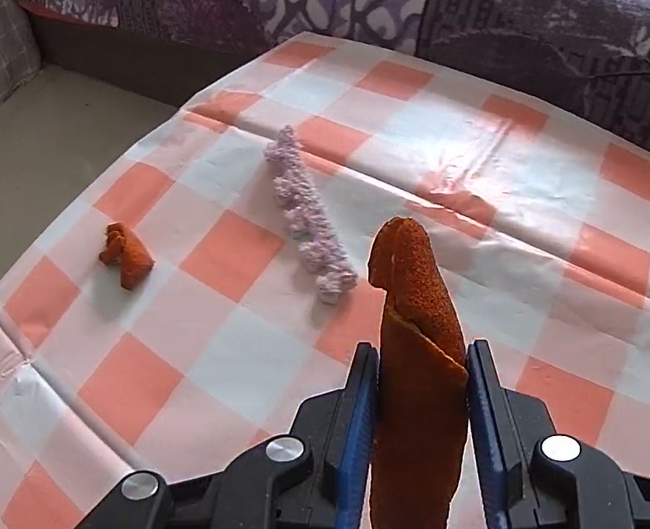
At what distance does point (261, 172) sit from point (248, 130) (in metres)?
0.052

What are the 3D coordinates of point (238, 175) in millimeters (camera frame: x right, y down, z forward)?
(-66, -65, 353)

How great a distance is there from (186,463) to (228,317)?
0.304ft

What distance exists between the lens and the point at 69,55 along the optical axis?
0.979 metres

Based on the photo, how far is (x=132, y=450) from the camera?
25.0 centimetres

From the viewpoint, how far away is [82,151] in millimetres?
836

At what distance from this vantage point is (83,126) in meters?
0.884

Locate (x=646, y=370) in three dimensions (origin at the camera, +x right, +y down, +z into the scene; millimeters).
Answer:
(185, 66, 232)

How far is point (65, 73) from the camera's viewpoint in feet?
3.398

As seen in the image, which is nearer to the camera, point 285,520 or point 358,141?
point 285,520

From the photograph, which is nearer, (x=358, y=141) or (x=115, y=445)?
(x=115, y=445)

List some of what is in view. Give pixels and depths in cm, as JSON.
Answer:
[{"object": "orange peel strip", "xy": [413, 388], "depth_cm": 10.5}, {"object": "lilac crocheted strip", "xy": [307, 215], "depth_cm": 32.1}, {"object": "smaller orange scrap", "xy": [126, 257], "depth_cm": 30.4}, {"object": "checked table", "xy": [628, 348], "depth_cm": 24.1}]

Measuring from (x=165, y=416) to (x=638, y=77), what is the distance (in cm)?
45.2

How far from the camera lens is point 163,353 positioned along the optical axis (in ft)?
0.931

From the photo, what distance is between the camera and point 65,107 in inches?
37.03

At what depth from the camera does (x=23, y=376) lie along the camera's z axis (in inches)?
11.12

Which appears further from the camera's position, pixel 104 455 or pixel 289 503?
pixel 104 455

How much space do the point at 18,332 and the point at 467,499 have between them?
31.7cm
